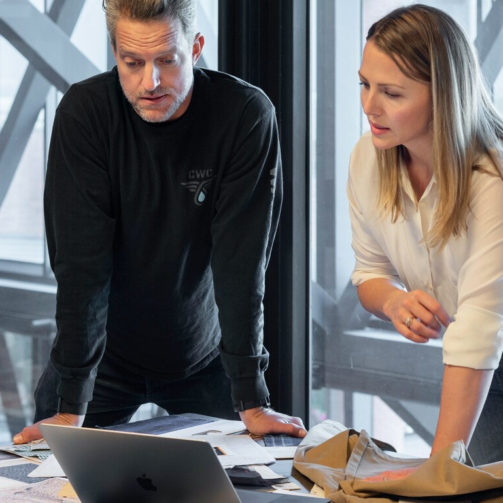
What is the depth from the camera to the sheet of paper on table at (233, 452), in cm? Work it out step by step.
Edges: (192, 437), (275, 460)
Real size across the line of sight ≈ 13.6 cm
Size in the image = √((275 − 192)² + (460 − 437)²) = 86 px
Focal length ≈ 1080 px
Distance from the camera = focal length × real size / size in the image = 1080 × 13.6 / 86 = 170.8 cm
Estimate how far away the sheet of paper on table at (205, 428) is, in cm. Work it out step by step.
Edges: (163, 434), (246, 428)
Real size across the line of sight ≈ 14.7 cm
Size in the image = √((246 − 163)² + (434 − 428)²) = 83 px
Distance from the camera = focal length × real size / size in the image = 1080 × 14.7 / 83 = 191.3 cm
